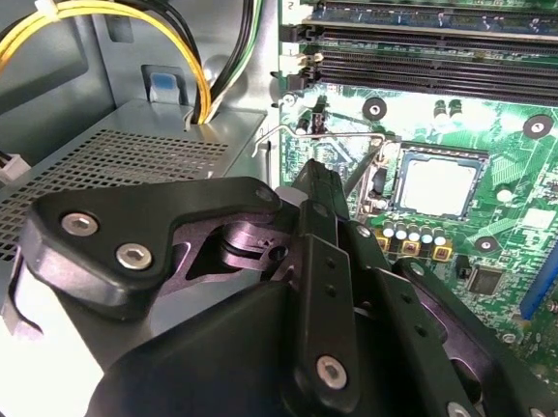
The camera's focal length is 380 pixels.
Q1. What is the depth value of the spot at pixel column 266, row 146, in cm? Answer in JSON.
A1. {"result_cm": 22.6}

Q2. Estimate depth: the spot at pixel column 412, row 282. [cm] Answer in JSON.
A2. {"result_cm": 11.3}

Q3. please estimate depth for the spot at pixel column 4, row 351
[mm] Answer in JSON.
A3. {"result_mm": 125}

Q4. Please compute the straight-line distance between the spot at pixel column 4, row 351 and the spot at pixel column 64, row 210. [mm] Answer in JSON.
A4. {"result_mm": 84}

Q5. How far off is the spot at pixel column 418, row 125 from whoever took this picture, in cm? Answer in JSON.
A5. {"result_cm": 18.9}

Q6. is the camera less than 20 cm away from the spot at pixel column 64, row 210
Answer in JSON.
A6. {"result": true}

